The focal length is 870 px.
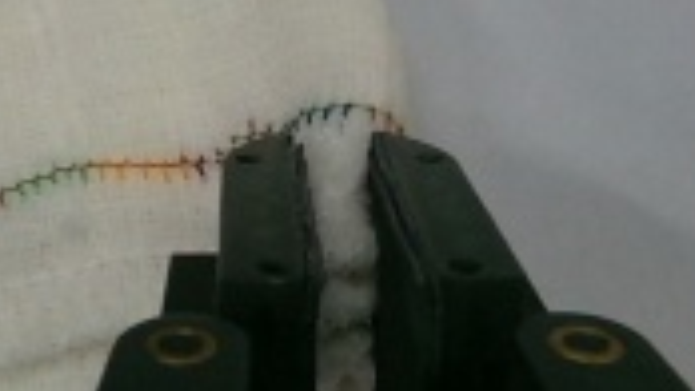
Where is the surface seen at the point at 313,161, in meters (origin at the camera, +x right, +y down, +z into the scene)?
(-0.004, -0.004, 0.099)

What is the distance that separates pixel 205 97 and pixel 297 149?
2.1 centimetres

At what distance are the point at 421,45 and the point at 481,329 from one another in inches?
2.76

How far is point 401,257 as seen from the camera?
0.080 m

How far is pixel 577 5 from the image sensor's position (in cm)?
13.3

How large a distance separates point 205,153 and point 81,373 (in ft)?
0.098

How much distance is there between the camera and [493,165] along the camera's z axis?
124mm

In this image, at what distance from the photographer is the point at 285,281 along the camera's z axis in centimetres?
7.3

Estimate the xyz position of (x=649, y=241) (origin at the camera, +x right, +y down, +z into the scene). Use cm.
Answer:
(3.8, 0.6, 11.6)

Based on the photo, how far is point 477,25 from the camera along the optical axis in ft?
0.442

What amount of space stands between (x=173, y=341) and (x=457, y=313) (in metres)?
0.023

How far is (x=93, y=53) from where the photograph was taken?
0.404ft

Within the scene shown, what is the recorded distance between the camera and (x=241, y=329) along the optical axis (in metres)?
0.073

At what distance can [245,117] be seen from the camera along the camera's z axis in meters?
0.107

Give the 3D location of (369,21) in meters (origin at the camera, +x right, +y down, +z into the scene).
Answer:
(0.003, -0.022, 0.110)

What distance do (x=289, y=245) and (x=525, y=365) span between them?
2.3cm

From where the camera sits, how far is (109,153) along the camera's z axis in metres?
0.109
